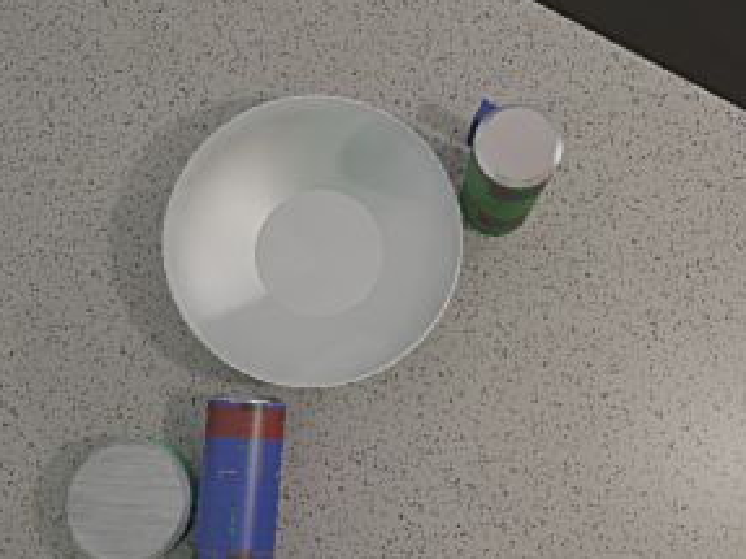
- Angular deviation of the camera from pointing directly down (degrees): 11
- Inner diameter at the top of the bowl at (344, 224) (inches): 7.9
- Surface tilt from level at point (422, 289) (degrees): 41
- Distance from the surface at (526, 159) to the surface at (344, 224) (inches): 6.8
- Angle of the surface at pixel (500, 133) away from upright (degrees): 89
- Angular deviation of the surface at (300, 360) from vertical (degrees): 49
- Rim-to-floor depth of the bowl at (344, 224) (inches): 1.9
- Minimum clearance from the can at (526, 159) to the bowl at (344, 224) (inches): 0.3
